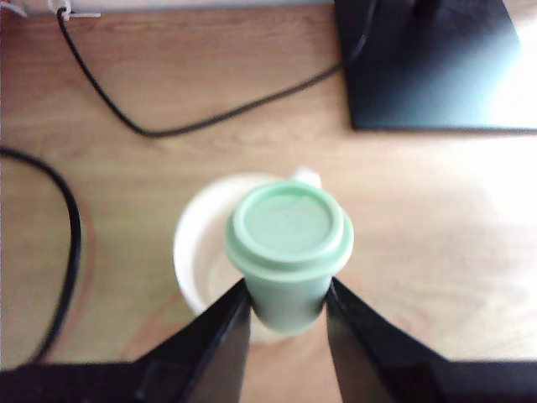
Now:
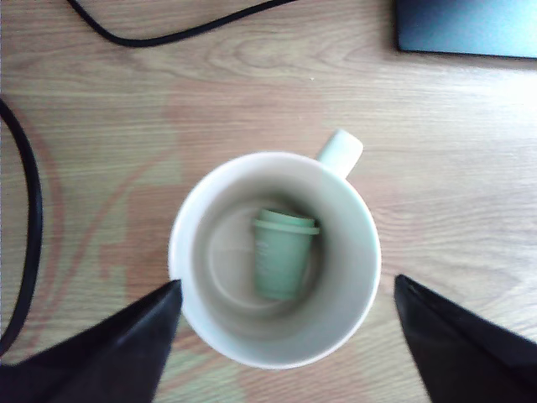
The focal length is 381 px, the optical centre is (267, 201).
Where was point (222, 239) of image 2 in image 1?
[221, 270]
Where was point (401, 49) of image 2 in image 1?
[357, 128]
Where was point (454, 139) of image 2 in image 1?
[407, 190]
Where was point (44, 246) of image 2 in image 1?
[78, 283]
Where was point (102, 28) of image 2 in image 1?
[134, 126]
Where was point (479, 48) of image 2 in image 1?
[417, 123]
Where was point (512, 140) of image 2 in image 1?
[456, 189]
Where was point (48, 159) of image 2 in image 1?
[88, 216]
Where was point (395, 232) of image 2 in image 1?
[366, 264]
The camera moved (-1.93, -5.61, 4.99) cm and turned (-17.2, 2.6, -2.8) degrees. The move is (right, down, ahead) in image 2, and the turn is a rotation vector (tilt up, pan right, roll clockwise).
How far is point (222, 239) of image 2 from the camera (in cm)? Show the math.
In image 1: (221, 270)
Lens distortion: small
With the camera's turn undone = (221, 270) rotated by (17.2, -2.6, 2.8) degrees = (203, 152)
Shift in y = 152 - 239 = -87 px
Pixels from centre = 152 - 201 = -49 px
Depth = (focal length * move down - pixels from centre * move ahead) / shift = (381 * (-5.61) - (-49) * 4.99) / (-87) = (-2137.41 - (-244.51)) / (-87) = -1892.9 / (-87) = 21.8 cm
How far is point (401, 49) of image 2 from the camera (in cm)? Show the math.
In image 1: (357, 128)
Lens distortion: small
With the camera's turn undone = (357, 128) rotated by (17.2, -2.6, 2.8) degrees = (354, 4)
Shift in x = 354 - 401 = -47 px
Pixels from centre = 354 - 267 = 87 px
Depth = (focal length * move right - pixels from centre * move ahead) / shift = (381 * (-1.93) - 87 * 4.99) / (-47) = (-735.33 - 434.13) / (-47) = -1169.46 / (-47) = 24.9 cm
